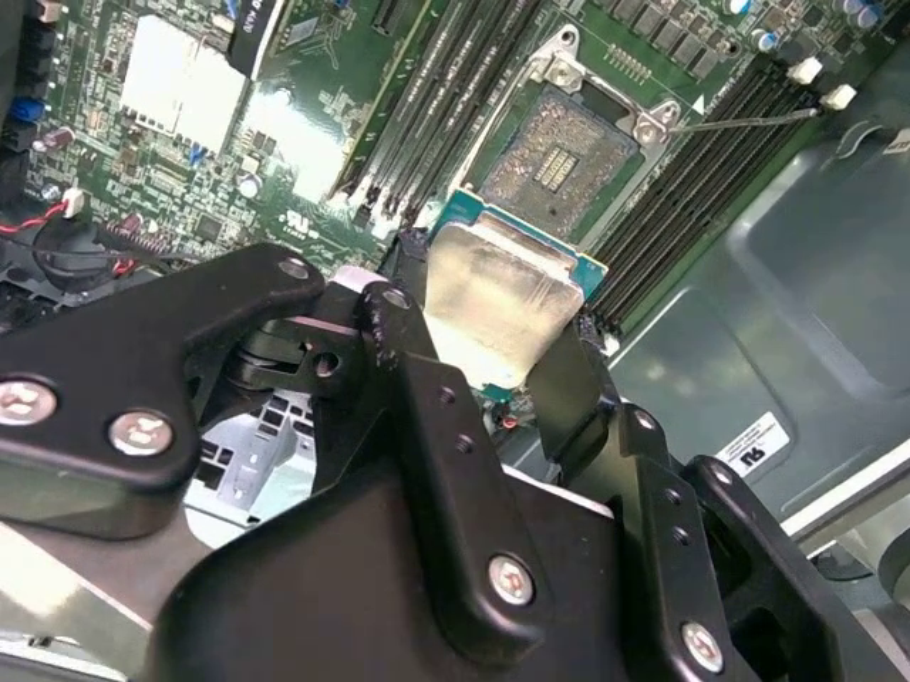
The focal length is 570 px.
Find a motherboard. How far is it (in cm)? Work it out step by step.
Location: (317, 127)
Edge pixels: (30, 160), (785, 160)
Span in pixels = 785 − 30 = 755 px
Actual span ≈ 35.3 cm
Depth = focal length × actual span ÷ span in pixels = 570 × 35.3 ÷ 755 = 26.7 cm
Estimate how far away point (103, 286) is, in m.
0.286
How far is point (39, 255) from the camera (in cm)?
27.6
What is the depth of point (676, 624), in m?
0.067
